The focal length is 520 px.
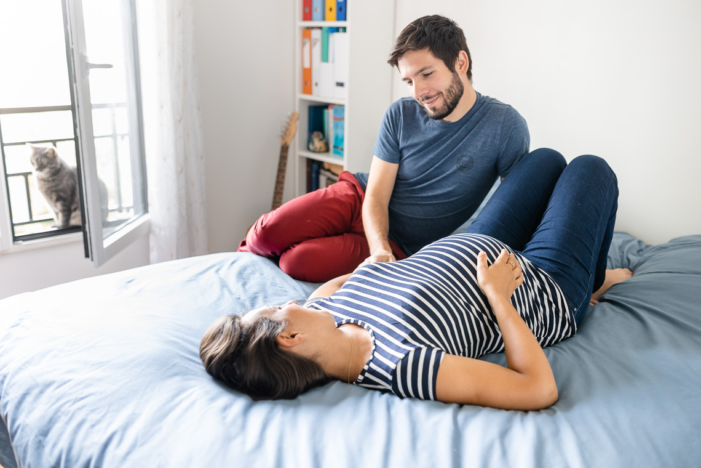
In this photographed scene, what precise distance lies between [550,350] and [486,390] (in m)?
0.32

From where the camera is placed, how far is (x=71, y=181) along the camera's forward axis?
2.30 metres

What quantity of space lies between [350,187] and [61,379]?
3.83 feet

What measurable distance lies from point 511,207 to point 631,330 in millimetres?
426

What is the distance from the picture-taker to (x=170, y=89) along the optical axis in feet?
7.26

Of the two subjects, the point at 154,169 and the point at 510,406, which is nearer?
the point at 510,406

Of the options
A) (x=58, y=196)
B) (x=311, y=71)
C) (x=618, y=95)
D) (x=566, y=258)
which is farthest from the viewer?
(x=311, y=71)

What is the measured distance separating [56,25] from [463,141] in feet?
5.86

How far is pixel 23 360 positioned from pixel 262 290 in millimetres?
573

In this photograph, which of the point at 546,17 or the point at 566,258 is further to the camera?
the point at 546,17

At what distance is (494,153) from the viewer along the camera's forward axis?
1.68m

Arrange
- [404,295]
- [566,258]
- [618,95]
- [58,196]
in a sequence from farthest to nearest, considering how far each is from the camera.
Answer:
[58,196]
[618,95]
[566,258]
[404,295]

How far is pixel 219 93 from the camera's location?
2.61 m

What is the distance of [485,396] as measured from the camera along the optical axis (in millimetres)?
897

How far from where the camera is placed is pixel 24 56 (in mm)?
2211

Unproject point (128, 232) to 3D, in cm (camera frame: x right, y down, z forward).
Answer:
(-92, -1, 216)

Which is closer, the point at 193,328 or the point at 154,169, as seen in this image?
the point at 193,328

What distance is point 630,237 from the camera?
195 cm

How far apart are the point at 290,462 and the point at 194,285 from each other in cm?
74

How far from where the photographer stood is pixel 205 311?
126 cm

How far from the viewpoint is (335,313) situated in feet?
3.49

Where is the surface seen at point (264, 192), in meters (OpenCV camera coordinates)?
(-0.49, -0.24, 2.95)

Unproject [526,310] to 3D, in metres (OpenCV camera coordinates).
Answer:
(0.38, 0.16, 1.12)
